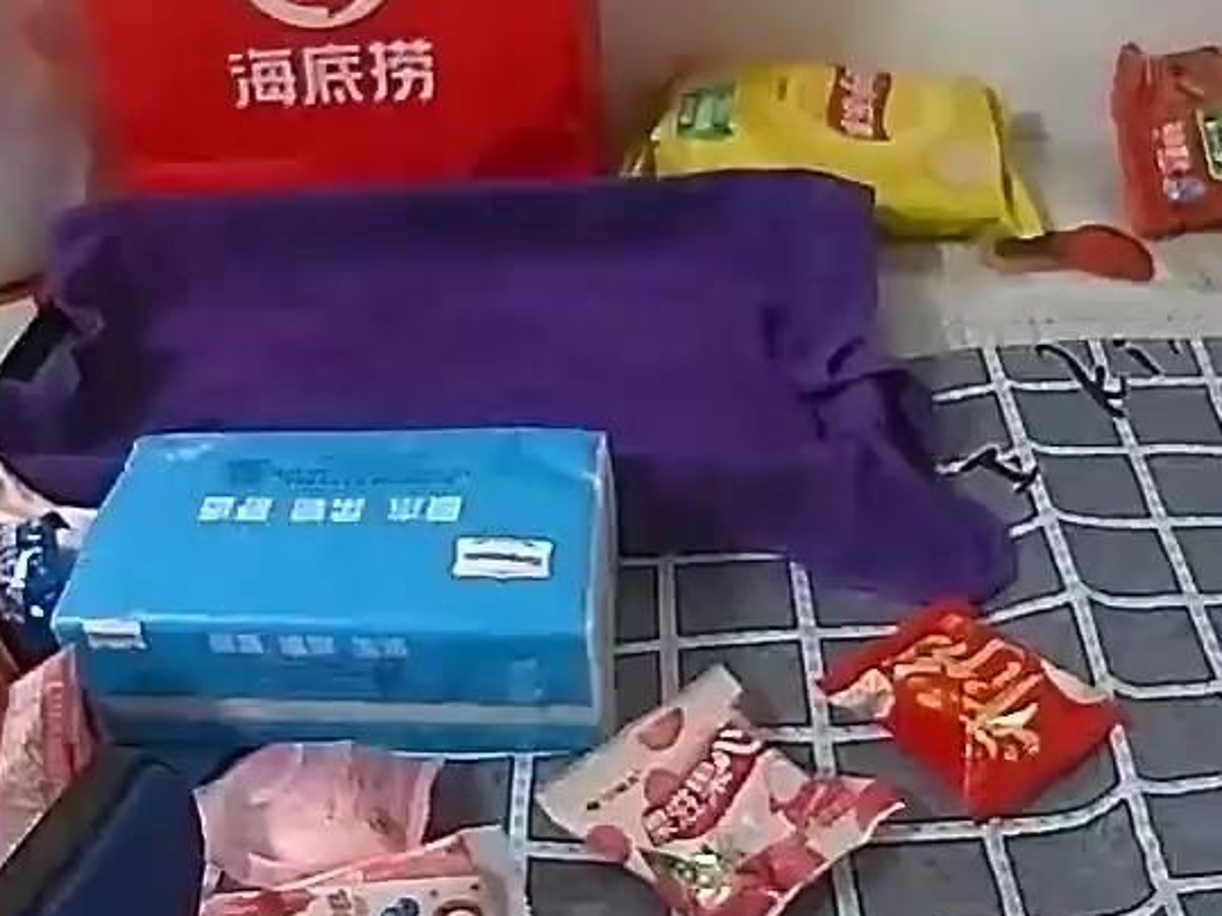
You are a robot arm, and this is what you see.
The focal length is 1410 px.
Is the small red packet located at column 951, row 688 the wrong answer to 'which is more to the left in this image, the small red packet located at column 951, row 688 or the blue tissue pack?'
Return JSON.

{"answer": "yes"}

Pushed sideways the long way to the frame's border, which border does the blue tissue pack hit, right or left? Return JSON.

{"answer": "right"}

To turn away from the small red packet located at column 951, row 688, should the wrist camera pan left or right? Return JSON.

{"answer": "left"}

